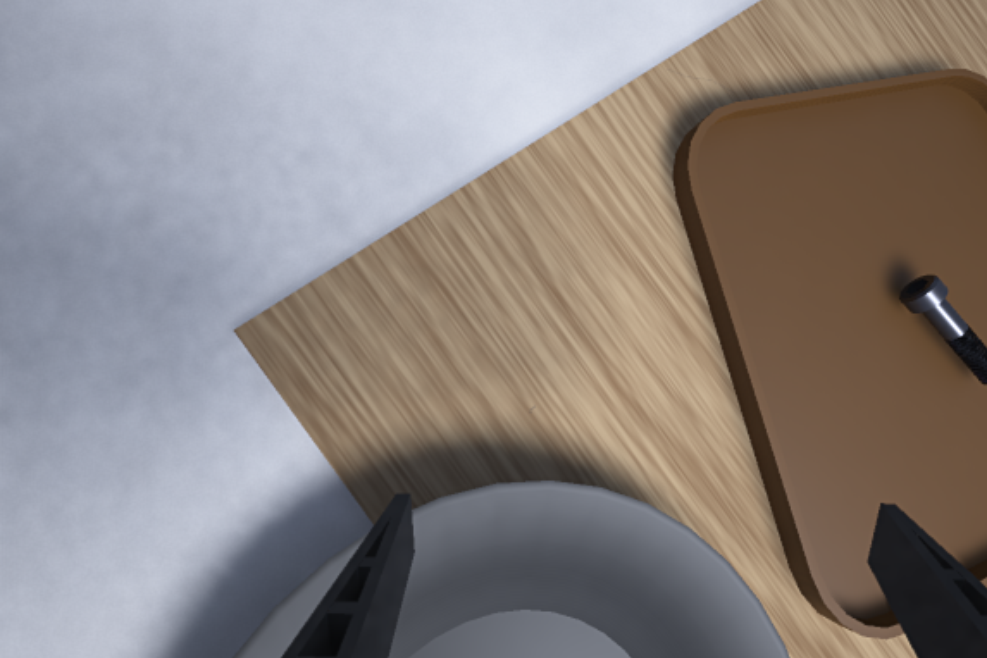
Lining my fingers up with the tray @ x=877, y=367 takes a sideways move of 123 millimetres to the right.
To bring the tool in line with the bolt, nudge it right.
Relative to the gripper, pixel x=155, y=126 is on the left.
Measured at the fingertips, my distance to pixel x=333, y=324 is 130 millimetres.
